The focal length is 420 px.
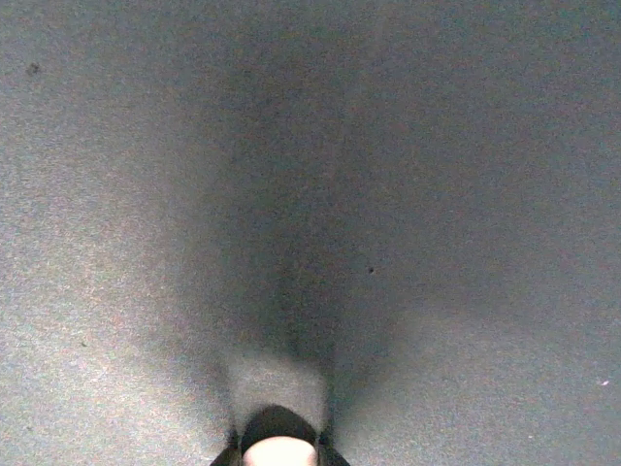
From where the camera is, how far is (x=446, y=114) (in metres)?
0.09

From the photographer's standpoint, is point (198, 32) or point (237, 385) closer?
point (198, 32)

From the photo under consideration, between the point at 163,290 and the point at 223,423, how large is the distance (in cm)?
3.9

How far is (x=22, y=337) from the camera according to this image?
92 millimetres

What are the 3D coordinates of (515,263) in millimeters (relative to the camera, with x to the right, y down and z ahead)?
(45, 7, 97)

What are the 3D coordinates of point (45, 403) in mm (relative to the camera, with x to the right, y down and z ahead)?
(-66, 43, 98)

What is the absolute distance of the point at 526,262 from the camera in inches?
3.82

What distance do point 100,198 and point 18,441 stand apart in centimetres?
7.1

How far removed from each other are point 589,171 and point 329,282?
0.06m

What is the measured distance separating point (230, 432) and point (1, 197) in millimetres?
77

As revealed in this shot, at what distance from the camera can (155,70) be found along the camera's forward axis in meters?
0.08

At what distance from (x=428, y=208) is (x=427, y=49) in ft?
0.10

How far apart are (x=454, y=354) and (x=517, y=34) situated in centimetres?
6.9

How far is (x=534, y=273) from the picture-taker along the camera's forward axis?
0.321ft

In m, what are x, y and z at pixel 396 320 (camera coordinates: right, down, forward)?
(0.019, 0.020, 0.099)

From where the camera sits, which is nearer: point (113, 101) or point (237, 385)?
point (113, 101)

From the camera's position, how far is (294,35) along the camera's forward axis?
78 mm

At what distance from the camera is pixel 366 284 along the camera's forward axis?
0.10m

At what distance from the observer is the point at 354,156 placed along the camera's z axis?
86 mm

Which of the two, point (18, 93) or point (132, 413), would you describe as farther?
point (132, 413)

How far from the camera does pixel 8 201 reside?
82 millimetres
